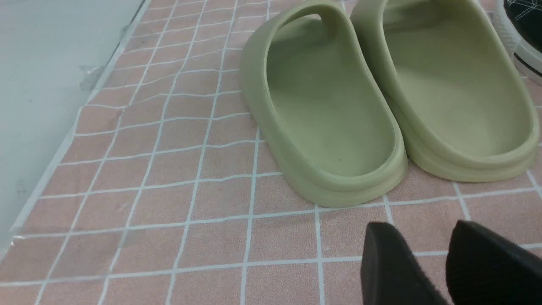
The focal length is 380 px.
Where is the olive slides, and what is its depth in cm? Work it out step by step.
Location: (330, 106)
Endpoints: (262, 134), (376, 83)
Size in pixels = sqrt((376 - 262)**2 + (134 - 83)**2) = 125 px
True size ~ 9.6 cm
Depth = focal length * true size / size in pixels = 380 * 9.6 / 125 = 29.2 cm
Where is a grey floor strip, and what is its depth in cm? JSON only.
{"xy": [38, 85], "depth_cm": 51.6}
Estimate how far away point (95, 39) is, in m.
0.584
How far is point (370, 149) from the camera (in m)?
0.271
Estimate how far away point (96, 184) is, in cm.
33.7
